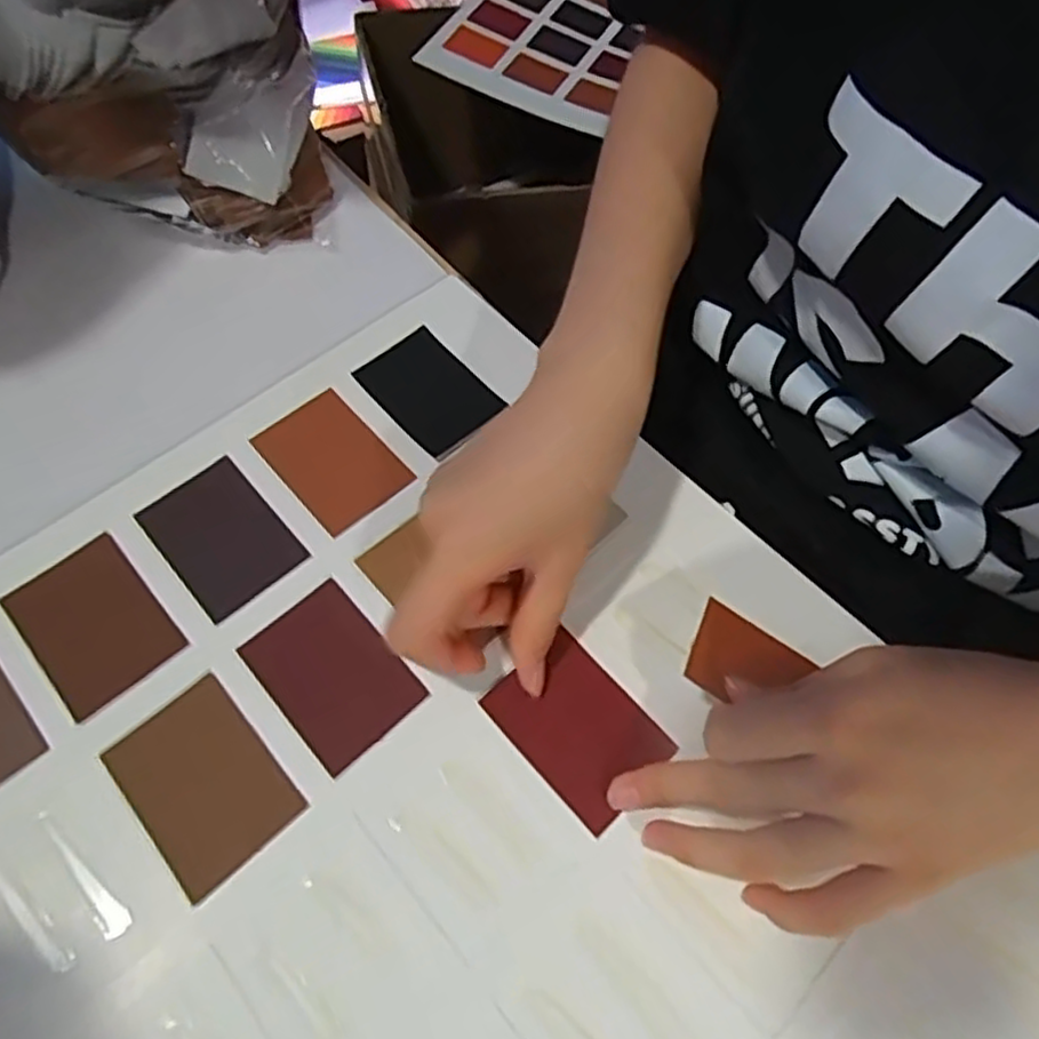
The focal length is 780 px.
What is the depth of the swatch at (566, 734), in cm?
31.0
